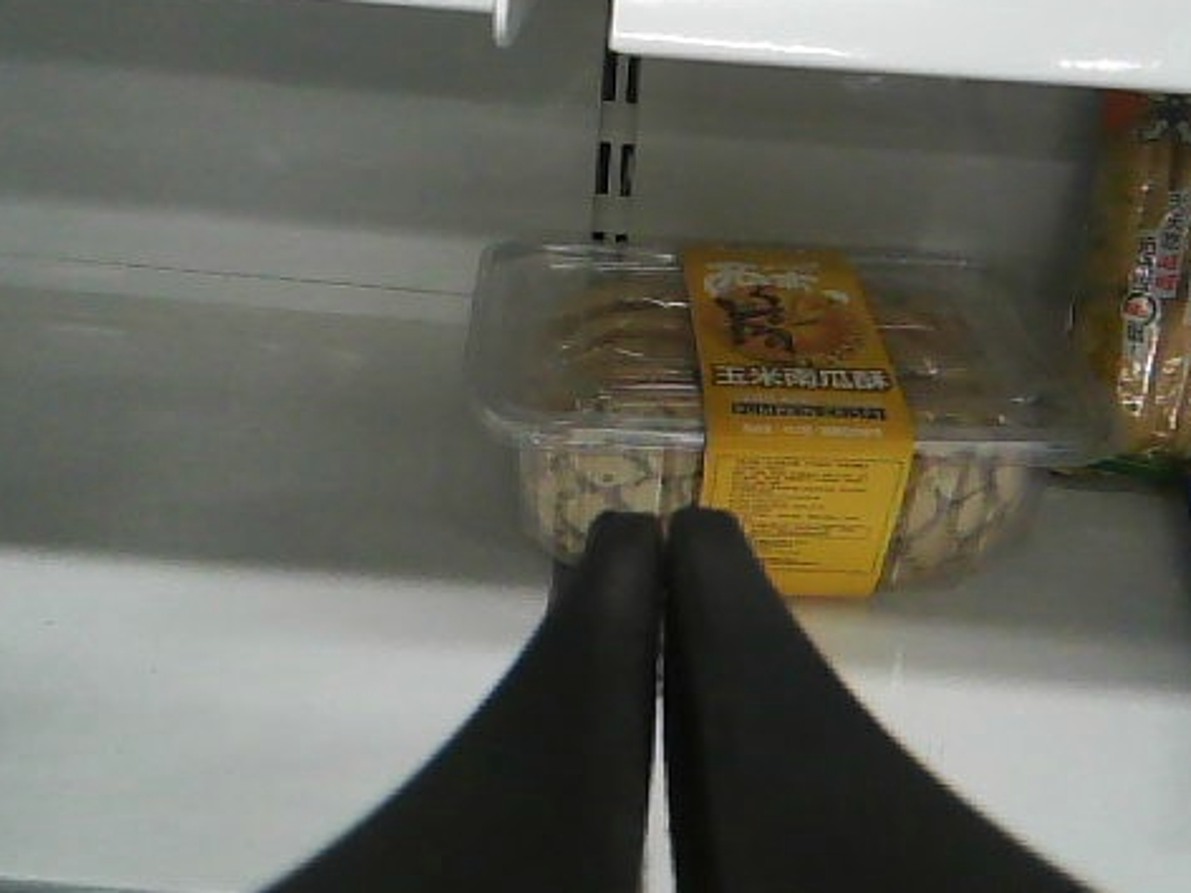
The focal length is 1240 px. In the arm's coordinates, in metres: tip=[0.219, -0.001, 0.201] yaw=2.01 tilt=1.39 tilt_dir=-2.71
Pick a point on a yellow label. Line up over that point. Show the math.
Yellow label: at (775, 420)
Going straight down, the gripper lands: below the image
Error right in the image ≈ 0.055 m
Error up in the image ≈ 0.261 m
Image right, in the arm's axes = (cos(yaw), sin(yaw)) = (cos(2.01), sin(2.01)) = (-0.425, 0.905)
Image up, in the arm's axes = (-sin(yaw), cos(yaw)) = (-0.905, -0.425)
Move = error right × image right + error up × image up = 0.055 × (-0.425, 0.905) + 0.261 × (-0.905, -0.425) = (-0.260, -0.061) m
New position = tip + move = (0.219, -0.001) + (-0.260, -0.061) = (-0.041, -0.062) m
Length of the move = √((-0.260)² + (-0.061)²) = 0.267 m
Lined up before the move (within 0.02 m)? 0.267 ≥ 0.02, so no
